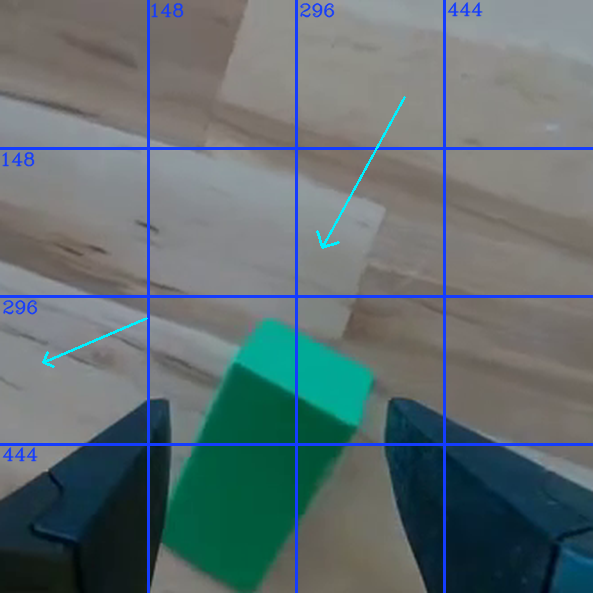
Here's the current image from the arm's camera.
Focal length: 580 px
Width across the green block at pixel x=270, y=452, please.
I'd say 3.1 centimetres.
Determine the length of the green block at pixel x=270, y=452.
I'd guess 6.5 centimetres.
